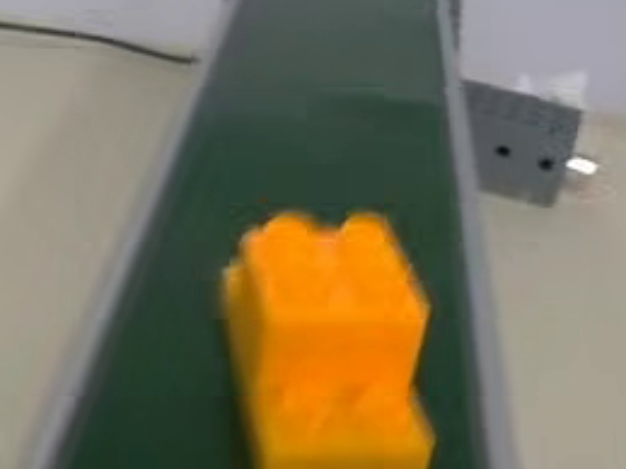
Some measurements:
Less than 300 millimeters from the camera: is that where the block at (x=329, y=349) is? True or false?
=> true
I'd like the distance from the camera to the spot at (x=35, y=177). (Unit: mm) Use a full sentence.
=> Relative to the camera, the spot at (x=35, y=177) sits at a depth of 422 millimeters.
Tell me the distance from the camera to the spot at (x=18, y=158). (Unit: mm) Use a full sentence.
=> Relative to the camera, the spot at (x=18, y=158) sits at a depth of 436 millimeters.
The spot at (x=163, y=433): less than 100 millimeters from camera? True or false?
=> false
